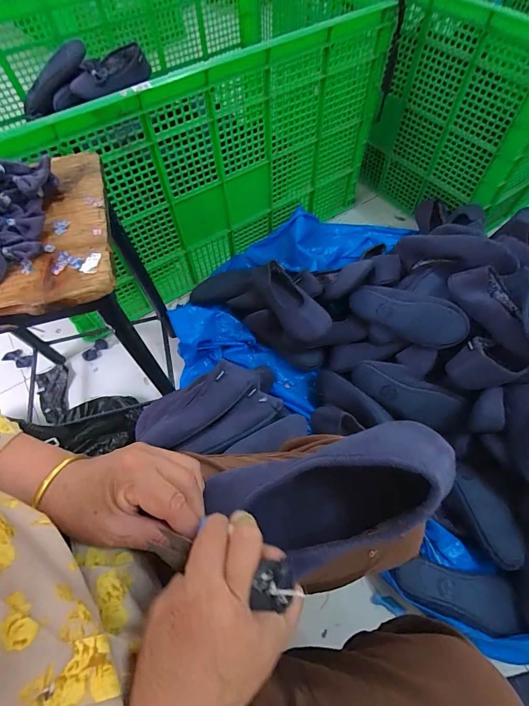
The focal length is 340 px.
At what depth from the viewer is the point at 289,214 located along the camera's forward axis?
3.599ft

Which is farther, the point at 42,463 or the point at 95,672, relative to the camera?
the point at 42,463

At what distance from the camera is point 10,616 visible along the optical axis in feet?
0.505

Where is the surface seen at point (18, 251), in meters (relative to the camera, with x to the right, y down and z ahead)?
(-0.302, -0.124, 0.421)

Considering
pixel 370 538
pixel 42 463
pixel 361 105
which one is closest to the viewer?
pixel 370 538

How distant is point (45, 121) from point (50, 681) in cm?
71.2

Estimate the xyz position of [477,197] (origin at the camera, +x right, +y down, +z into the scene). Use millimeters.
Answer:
(603, -440, 973)

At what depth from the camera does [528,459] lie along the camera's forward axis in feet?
2.073

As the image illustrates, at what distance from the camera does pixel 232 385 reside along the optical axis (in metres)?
0.630

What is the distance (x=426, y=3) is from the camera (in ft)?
2.677

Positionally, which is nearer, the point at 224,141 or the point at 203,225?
the point at 224,141

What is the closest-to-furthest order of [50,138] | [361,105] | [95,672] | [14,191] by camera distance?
1. [95,672]
2. [14,191]
3. [50,138]
4. [361,105]

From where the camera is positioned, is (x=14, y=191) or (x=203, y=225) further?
(x=203, y=225)

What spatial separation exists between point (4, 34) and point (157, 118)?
660 millimetres

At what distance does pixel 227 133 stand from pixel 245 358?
1.752 feet

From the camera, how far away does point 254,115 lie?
2.576 feet

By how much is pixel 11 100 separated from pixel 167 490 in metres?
1.303

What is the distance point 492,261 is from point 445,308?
0.128 meters

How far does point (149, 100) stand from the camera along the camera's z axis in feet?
2.067

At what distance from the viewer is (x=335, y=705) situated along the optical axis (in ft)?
0.868

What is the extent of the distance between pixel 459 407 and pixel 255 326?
19.81 inches

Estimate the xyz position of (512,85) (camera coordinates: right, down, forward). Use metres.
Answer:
(0.560, -0.604, 0.777)

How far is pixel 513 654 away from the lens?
0.584m
